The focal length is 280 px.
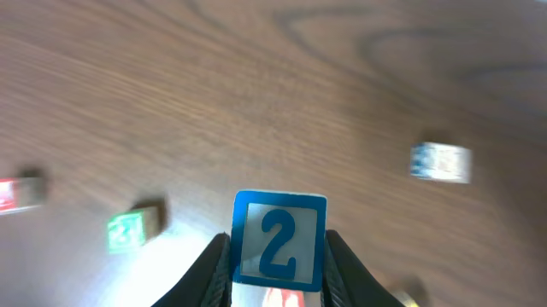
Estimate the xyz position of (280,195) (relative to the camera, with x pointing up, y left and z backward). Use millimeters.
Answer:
(-13, -3, -86)

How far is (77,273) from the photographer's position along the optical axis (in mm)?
276

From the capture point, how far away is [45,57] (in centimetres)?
29.9

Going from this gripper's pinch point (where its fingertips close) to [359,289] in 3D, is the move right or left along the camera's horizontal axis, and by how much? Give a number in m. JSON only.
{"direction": "right", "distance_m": 0.019}

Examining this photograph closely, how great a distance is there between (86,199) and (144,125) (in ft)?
0.314

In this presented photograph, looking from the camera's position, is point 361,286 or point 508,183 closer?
point 361,286

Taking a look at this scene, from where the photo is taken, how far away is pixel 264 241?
0.084m

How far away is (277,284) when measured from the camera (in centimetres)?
8.1

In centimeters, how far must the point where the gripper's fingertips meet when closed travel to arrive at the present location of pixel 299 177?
18.4

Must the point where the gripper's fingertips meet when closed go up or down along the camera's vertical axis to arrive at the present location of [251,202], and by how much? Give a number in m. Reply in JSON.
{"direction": "up", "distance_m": 0.019}

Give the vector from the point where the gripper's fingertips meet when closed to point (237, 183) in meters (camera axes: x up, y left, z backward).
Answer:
(0.003, 0.033, -0.183)

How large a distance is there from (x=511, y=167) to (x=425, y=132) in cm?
8.9

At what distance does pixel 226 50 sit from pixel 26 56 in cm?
22.0

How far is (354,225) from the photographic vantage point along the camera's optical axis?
269 mm

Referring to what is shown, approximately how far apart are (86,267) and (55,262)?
3.3cm

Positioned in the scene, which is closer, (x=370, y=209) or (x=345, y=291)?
(x=345, y=291)

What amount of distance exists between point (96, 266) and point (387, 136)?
0.320 metres

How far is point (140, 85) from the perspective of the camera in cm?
29.2

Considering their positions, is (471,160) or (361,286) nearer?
(361,286)

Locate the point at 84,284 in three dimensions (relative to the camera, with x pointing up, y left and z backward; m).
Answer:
(-0.132, 0.187, -0.274)

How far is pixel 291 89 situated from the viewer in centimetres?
28.5

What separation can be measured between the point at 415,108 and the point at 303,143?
11.9 cm

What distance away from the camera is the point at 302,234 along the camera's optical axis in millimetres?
83

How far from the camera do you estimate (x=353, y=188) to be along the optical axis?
0.273 m

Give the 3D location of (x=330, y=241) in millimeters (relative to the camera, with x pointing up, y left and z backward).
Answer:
(-25, -17, -79)
